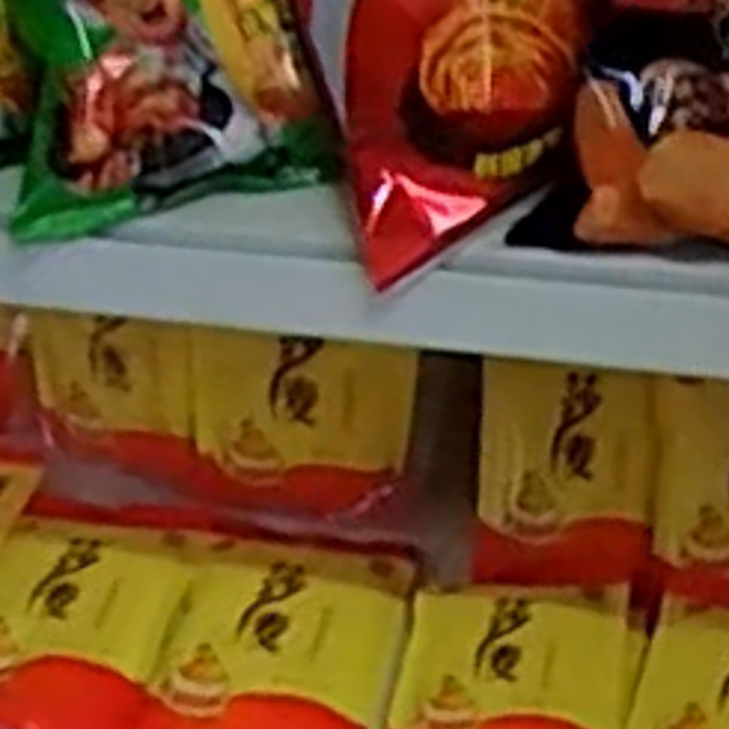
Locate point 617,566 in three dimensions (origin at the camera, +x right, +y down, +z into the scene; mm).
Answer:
(124, 99, 841)

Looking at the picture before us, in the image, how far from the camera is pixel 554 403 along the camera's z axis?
2.829ft

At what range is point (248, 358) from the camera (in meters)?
0.891

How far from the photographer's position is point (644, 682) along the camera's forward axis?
779mm

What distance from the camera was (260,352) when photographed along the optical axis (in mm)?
886

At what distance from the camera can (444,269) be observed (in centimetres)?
58.4

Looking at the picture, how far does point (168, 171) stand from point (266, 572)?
1.047ft

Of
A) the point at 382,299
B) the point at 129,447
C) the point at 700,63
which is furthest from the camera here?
the point at 129,447

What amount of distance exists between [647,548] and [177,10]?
14.88 inches

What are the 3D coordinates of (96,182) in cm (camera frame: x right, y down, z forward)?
(-9.8, -6.7, 62.3)

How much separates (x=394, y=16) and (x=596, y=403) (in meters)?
0.338

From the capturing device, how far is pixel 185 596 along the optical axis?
0.880 m

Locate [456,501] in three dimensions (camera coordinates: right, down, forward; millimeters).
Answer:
(48, 72, 895)

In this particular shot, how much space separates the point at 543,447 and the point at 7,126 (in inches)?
13.28

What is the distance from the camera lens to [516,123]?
566 millimetres

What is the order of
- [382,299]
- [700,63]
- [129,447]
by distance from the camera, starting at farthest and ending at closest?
[129,447] > [382,299] > [700,63]

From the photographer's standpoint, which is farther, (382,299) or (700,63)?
(382,299)

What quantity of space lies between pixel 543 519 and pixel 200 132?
330 mm

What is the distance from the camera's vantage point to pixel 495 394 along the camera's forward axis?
0.866m

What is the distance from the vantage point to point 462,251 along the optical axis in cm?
59.0

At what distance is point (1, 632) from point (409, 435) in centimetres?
23.4

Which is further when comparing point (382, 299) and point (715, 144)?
point (382, 299)
